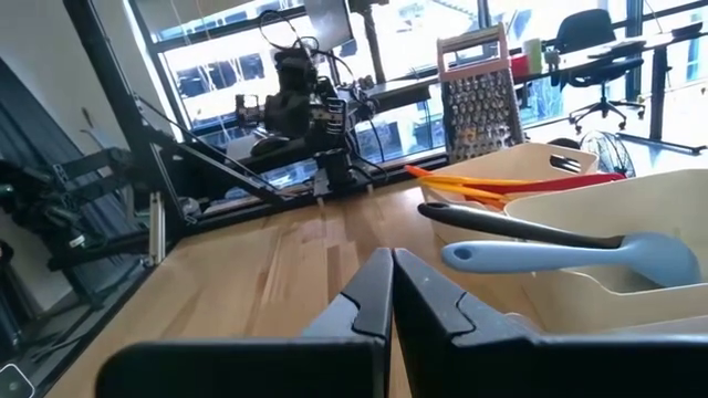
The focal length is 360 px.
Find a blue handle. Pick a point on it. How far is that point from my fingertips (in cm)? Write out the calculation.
Where the fingertips would meet: at (395, 260), depth: about 10.9 cm
Blue handle: at (480, 255), depth: about 21.2 cm
Ahead = object depth - fingertip depth = 21.2 - 10.9 = 10.3 cm
Right of the fingertips: about 6.1 cm
Down from the fingertips: about 1.5 cm
Distance = sqrt(ahead^2 + right^2 + down^2) = sqrt(10.3^2 + 6.1^2 + 1.5^2) = 12.1 cm
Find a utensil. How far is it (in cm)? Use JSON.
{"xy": [655, 253], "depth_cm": 29.7}
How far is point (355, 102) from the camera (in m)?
0.881
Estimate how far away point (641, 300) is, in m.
0.225
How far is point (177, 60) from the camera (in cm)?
359.2
